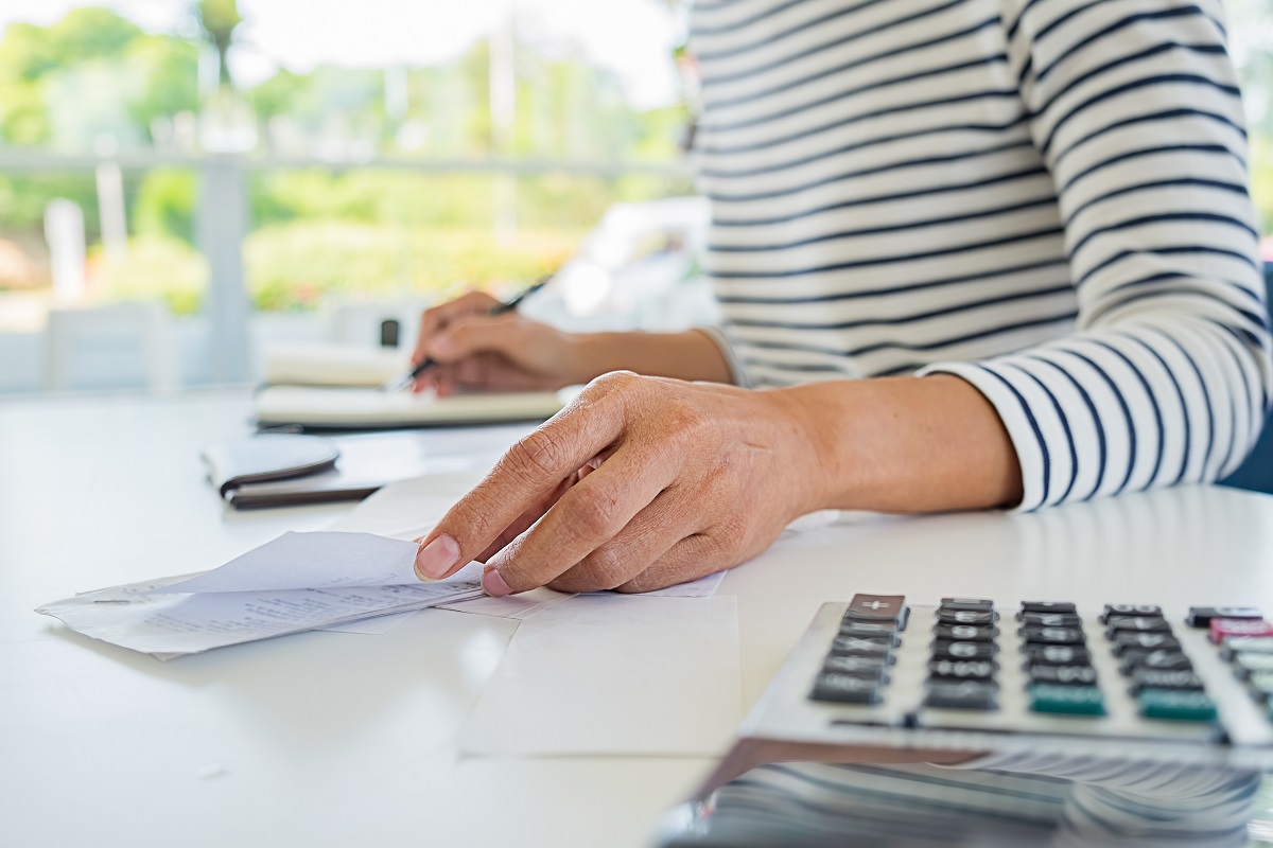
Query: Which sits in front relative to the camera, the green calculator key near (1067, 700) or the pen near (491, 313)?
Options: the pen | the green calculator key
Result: the green calculator key
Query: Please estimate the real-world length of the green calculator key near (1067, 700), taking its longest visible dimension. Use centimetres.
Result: 1.7 centimetres
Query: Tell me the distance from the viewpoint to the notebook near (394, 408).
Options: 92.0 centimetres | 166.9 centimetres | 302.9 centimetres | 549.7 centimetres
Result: 92.0 centimetres
